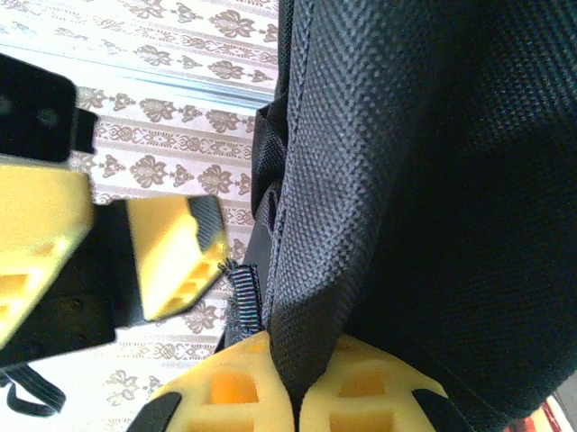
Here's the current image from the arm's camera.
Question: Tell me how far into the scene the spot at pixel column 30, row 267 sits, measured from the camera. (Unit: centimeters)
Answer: 8.7 centimeters

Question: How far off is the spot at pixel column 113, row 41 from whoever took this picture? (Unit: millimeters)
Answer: 611 millimeters

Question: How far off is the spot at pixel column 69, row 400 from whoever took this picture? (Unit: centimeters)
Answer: 64.2 centimeters

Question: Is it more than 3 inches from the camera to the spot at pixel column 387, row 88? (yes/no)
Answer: no

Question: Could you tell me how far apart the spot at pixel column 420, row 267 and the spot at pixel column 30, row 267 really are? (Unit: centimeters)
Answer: 9.2 centimeters

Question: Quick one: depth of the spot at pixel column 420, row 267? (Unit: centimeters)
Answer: 7.0 centimeters

